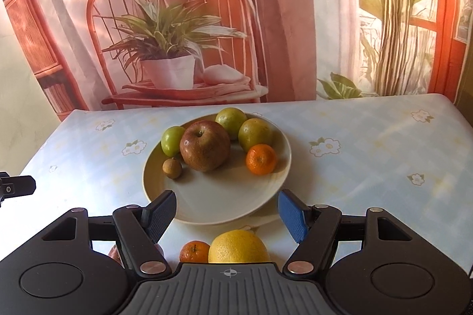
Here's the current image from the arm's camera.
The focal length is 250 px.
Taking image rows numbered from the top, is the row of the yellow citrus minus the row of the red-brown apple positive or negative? Positive.
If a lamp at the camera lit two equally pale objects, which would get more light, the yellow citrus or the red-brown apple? The yellow citrus.
